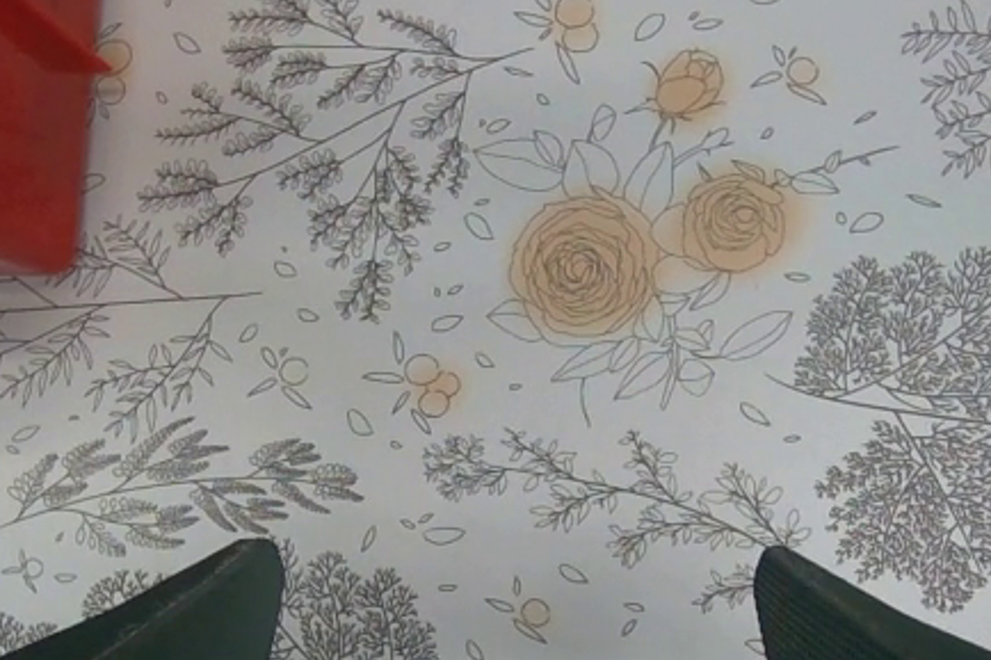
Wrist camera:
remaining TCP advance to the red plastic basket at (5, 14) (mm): 139
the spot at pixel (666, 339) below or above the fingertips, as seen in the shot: above
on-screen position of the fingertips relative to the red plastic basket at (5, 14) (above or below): below
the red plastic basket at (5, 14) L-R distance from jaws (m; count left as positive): 0.13
